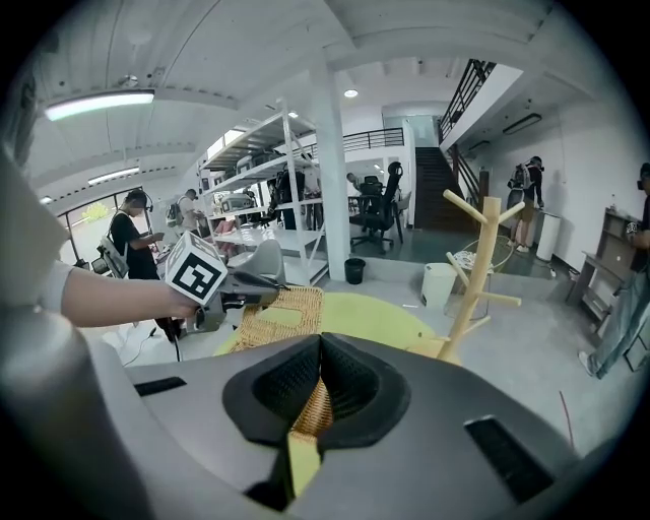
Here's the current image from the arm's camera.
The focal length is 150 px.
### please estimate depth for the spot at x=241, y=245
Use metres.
Maybe 3.12m.

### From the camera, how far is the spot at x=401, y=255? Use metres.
Approximately 1.79m.

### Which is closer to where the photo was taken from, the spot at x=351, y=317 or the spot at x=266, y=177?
The spot at x=351, y=317, it seems.

